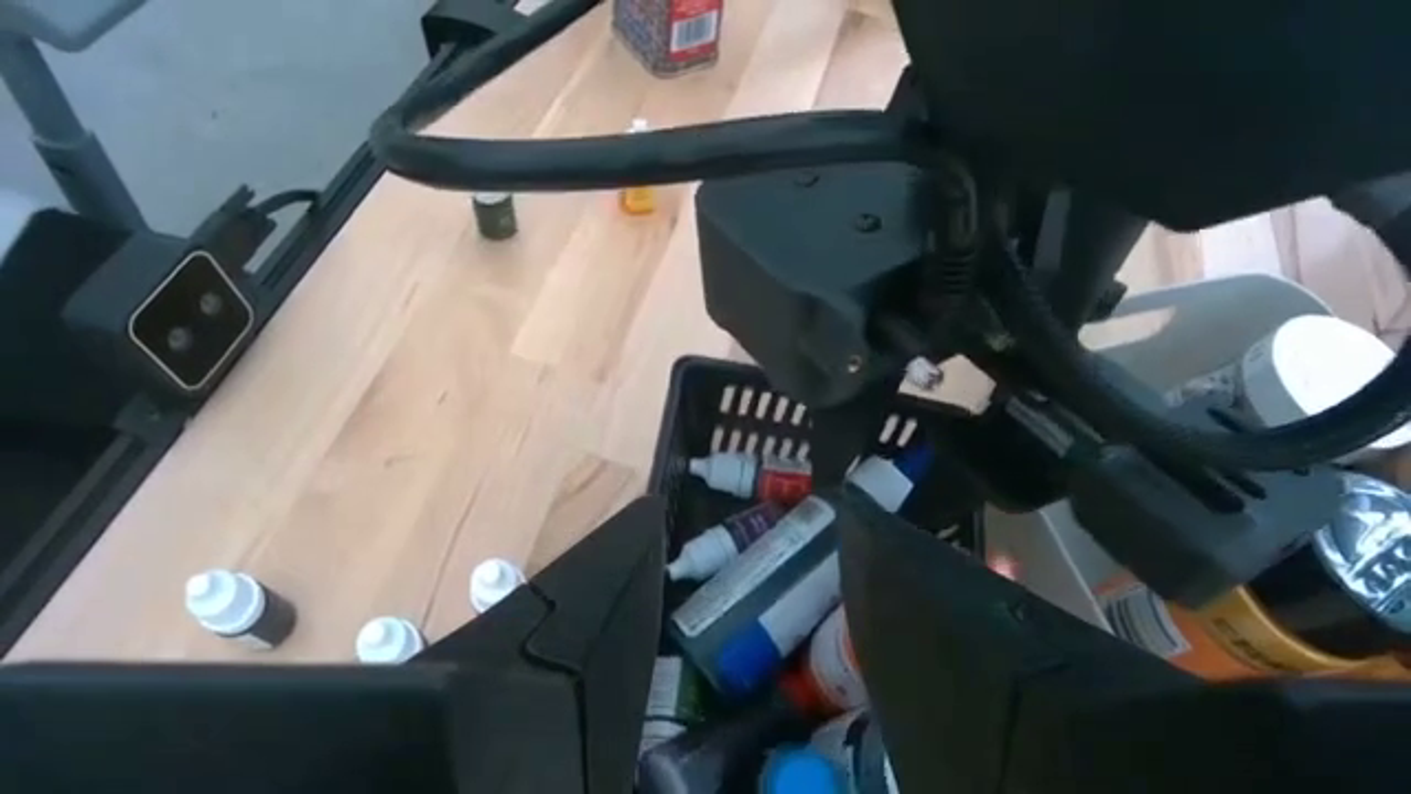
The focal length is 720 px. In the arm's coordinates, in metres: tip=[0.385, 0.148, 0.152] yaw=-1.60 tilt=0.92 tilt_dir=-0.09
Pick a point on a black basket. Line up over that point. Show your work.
Black basket: at (722, 417)
Spot straight below the gripper: (698, 684)
Offset right in the image ≈ 0.009 m
Offset up in the image ≈ 0.096 m
Image right, in the arm's axes = (cos(yaw), sin(yaw)) = (cos(-1.60), sin(-1.60)) = (-0.029, -1.000)
Image up, in the arm's axes = (-sin(yaw), cos(yaw)) = (1.000, -0.029)
Move = offset right * image right + offset up * image up = 0.009 * (-0.029, -1.000) + 0.096 * (1.000, -0.029) = (0.096, -0.012) m
New position = tip + move = (0.385, 0.148) + (0.096, -0.012) = (0.481, 0.136) m
Length of the move = sqrt(0.096^2 + (-0.012)^2) = 0.097 m
Lined up before the move (within 0.02 m)? 0.097 >= 0.02, so no
